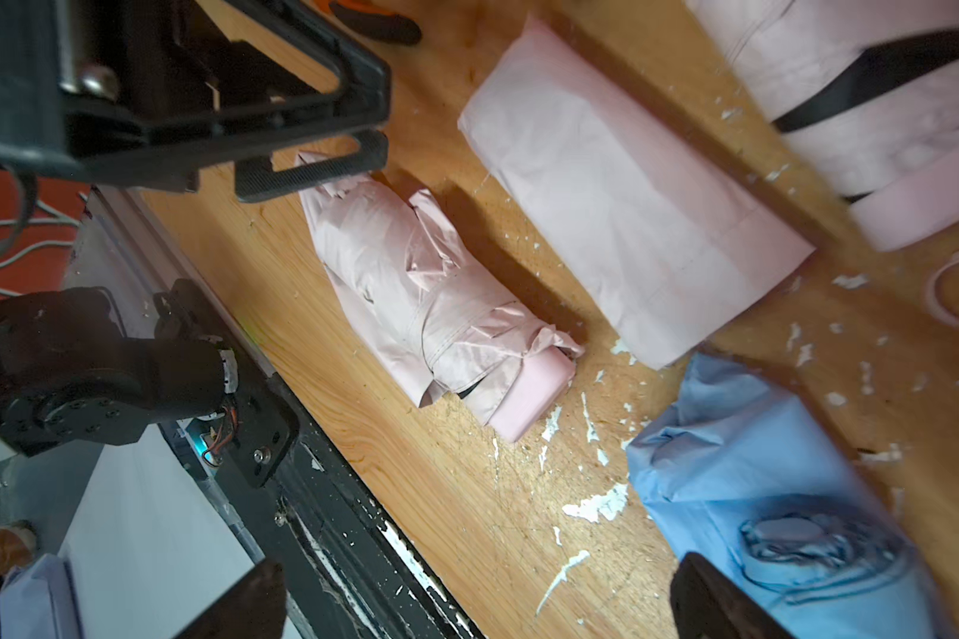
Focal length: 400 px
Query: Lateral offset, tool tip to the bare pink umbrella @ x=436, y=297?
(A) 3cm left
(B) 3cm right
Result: (A)
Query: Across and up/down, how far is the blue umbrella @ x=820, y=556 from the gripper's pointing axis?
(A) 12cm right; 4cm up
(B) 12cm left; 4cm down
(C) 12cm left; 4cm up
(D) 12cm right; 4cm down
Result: (D)
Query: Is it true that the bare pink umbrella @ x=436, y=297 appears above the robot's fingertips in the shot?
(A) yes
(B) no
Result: (A)
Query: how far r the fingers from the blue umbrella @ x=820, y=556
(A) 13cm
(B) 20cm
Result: (A)
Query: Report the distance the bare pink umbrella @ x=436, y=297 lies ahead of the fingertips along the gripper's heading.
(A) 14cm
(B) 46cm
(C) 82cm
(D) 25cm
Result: (A)
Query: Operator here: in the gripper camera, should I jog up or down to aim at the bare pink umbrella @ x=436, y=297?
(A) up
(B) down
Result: (A)
